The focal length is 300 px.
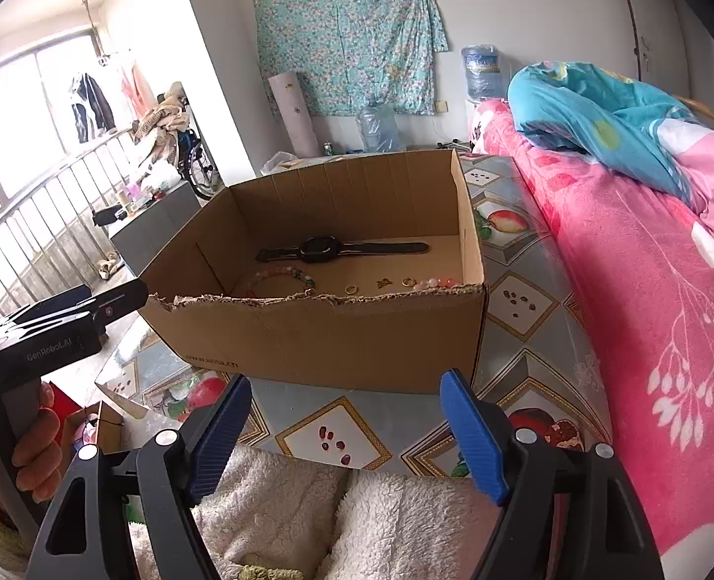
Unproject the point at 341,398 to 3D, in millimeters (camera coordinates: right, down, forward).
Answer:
(-12, 89, 237)

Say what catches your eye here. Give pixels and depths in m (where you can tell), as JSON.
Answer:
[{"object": "white fleece sleeve", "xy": [327, 526], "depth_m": 0.212}, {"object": "open cardboard box", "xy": [327, 339], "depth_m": 0.191}, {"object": "multicolour bead bracelet", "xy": [278, 276]}, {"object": "gold ring", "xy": [351, 288]}, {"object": "small pink bead bracelet", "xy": [438, 283]}, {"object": "black watch", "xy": [320, 249], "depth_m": 0.374}]

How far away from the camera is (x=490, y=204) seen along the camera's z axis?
15.58 inches

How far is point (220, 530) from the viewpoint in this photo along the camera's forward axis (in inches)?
6.81

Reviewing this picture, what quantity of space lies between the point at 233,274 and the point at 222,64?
1.884 metres

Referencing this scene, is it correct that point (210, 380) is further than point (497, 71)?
No

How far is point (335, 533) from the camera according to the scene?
207 mm

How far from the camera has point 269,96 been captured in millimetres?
1896

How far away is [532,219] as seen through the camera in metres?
0.360

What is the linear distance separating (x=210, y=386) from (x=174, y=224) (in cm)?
154.7

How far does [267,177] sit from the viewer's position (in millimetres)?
359

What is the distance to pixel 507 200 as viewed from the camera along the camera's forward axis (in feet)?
1.300

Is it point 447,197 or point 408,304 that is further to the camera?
point 447,197

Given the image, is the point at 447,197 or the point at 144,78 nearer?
the point at 447,197

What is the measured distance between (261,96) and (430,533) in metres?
2.447

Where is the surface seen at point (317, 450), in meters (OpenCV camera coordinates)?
(-0.029, 0.122, 0.205)

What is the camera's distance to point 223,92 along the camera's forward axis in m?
1.462

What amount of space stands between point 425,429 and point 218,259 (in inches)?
12.14
